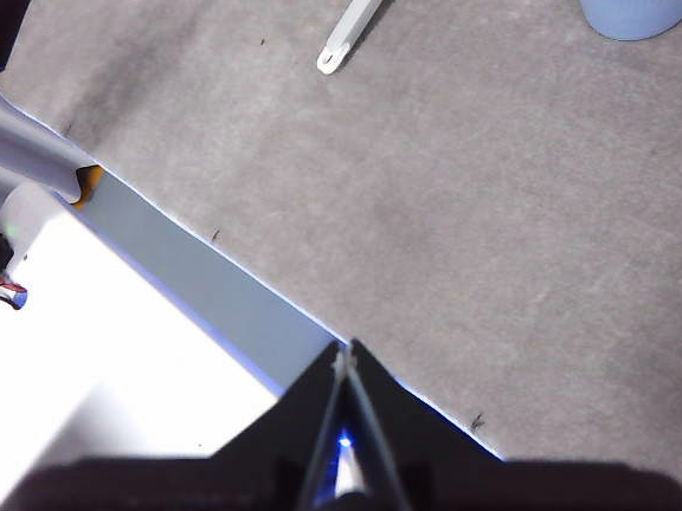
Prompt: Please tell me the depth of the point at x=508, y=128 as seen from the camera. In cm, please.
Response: 30.7 cm.

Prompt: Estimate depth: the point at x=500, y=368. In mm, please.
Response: 274 mm.

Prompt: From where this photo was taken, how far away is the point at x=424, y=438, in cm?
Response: 8.6 cm.

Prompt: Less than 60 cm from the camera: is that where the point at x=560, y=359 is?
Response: Yes.

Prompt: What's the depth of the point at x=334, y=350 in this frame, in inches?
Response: 4.8 in.

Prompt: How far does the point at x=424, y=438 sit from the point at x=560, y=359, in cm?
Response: 20.2 cm.

